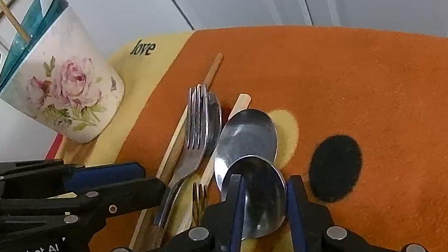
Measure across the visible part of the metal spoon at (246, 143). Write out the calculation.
Real size ≈ 4.3 cm
Edges: (214, 168), (273, 123)
Apparent size = √((273 − 214)² + (168 − 123)²) = 74 px
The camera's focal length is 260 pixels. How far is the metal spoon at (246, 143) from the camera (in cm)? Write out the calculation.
Depth = focal length × real size ÷ apparent size = 260 × 4.3 ÷ 74 = 15.1 cm
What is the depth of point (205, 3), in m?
0.735
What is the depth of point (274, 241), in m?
0.118
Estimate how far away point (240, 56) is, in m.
0.205
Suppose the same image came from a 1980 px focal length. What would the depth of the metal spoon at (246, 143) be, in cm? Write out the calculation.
Depth = focal length × real size ÷ apparent size = 1980 × 4.3 ÷ 74 = 115.1 cm
